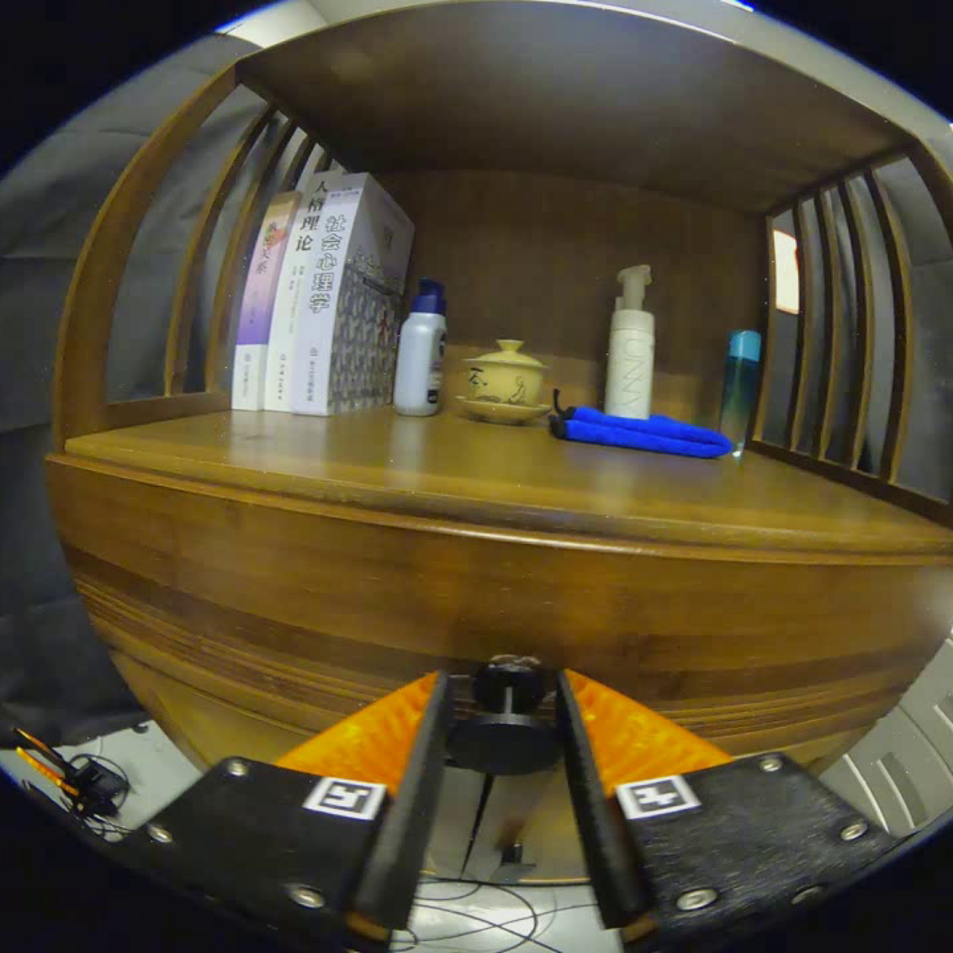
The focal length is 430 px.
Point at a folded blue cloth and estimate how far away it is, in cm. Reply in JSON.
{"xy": [645, 432], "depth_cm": 31.8}
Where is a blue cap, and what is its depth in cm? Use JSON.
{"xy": [430, 299], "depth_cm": 33.9}
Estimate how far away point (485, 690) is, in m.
0.135
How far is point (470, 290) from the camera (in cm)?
44.0
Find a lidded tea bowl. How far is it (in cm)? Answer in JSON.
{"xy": [503, 380], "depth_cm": 35.2}
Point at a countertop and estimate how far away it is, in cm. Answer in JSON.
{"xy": [384, 470], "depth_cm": 16.5}
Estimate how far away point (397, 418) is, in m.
0.343
